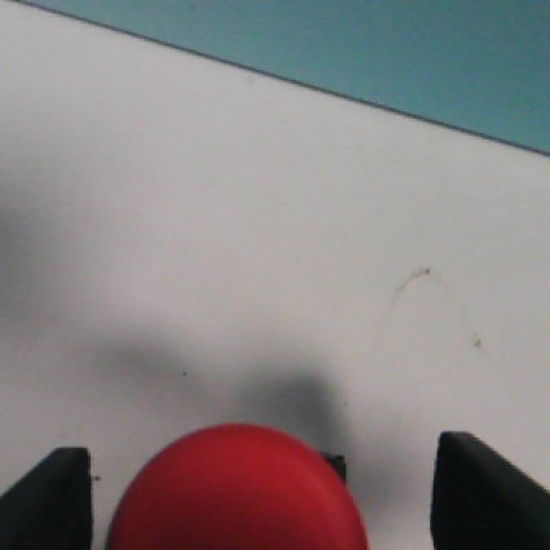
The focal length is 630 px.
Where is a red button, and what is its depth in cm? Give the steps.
Pixel: (238, 526)
Edge pixels: (114, 522), (362, 522)
Span in the image = 362 - 114 = 248 px
True span ~ 3.9 cm
Distance from the camera = focal length * true span / span in the image = 630 * 3.9 / 248 = 9.9 cm
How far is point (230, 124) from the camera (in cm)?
18.3
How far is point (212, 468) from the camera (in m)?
0.100
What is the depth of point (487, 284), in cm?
17.4
